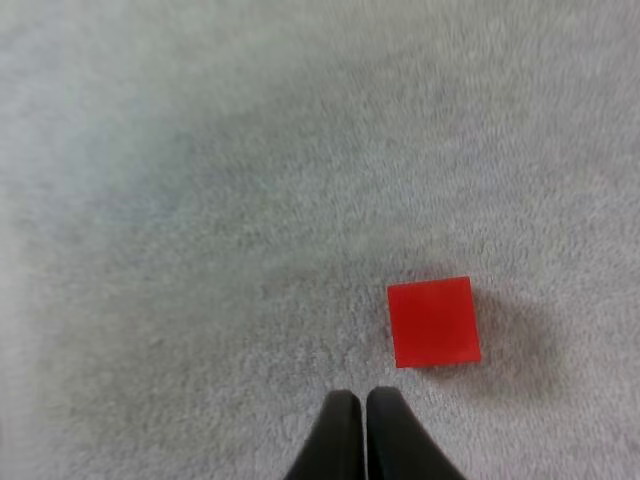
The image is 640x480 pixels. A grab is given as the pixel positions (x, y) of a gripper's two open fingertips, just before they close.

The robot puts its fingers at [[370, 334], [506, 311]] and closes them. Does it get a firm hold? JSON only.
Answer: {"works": true}

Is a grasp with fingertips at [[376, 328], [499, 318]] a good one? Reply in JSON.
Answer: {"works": true}

